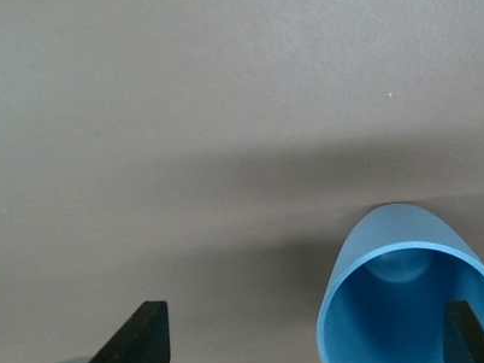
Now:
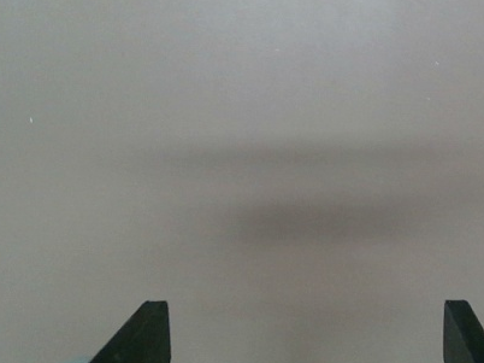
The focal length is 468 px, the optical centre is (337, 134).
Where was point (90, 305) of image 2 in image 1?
out of view
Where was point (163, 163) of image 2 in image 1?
[194, 335]
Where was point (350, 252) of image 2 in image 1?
out of view
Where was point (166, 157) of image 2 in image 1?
[199, 324]
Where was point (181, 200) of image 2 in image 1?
out of view
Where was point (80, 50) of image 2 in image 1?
[30, 144]
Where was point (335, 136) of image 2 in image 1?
out of view
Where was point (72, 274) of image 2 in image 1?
out of view
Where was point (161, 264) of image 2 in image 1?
out of view
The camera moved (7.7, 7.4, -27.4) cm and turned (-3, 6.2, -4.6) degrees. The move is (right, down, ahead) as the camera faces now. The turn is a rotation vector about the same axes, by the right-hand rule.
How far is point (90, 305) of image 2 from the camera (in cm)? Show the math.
In image 1: out of view, so can't triangulate
Estimated depth ≈ 61.8 cm
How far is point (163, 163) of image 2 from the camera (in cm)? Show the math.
In image 1: (194, 335)
Lens distortion: small
Corrected for the turn = (194, 335) rotated by (3, -6.2, 4.6) degrees = (125, 300)
Parallax in y = 300 - 163 = 137 px
Pixels from centre = 300 - 134 = 166 px
Depth = (focal length · move down - pixels from centre · move ahead) / parallax = (468 · 7.4 - 166 · (-27.4)) / 137 = (3463.2 - (-4548.4)) / 137 = 8011.6 / 137 = 58.5 cm
